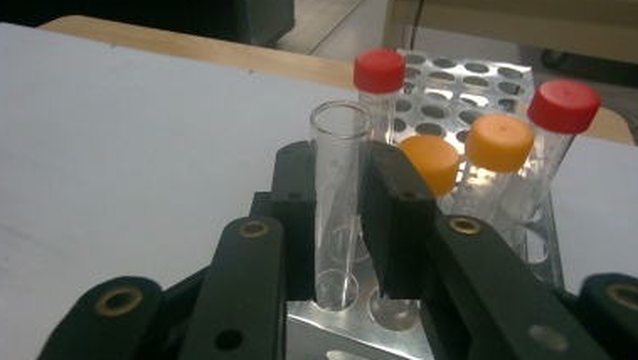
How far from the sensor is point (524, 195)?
0.523 ft

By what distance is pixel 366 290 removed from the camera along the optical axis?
0.143 metres

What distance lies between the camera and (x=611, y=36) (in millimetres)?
1232

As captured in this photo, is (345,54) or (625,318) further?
(345,54)

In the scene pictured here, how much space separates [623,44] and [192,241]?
5.140 ft

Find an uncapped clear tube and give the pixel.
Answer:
(337,202)

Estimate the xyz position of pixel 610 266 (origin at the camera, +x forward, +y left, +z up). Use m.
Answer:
(0.241, -0.189, -0.056)

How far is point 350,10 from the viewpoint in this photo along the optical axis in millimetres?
2467

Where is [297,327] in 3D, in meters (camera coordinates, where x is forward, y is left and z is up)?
(0.137, 0.008, -0.055)

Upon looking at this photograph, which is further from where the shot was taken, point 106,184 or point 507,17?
point 507,17

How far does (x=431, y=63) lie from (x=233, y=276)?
26.7cm

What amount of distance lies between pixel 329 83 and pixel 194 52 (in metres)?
0.198

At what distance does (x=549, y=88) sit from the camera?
13.7 centimetres

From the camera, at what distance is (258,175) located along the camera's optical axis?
294 mm

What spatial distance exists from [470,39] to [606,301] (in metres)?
2.441

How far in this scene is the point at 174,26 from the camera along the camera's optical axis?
138.6 centimetres

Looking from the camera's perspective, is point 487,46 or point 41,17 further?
point 487,46

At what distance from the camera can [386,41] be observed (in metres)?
1.514
